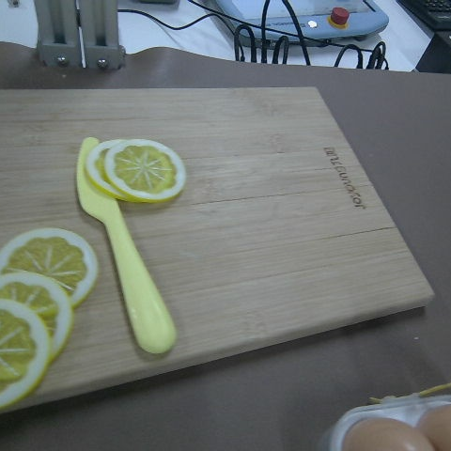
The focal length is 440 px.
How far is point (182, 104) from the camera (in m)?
0.382
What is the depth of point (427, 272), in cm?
35.9
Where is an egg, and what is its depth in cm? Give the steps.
Pixel: (373, 434)
Edge pixels: (346, 434), (422, 434)
Size in pixels = 422 - 346 = 76 px
True size ≈ 3.9 cm
Depth = focal length × true size / size in pixels = 440 × 3.9 / 76 = 22.6 cm
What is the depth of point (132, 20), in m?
0.645
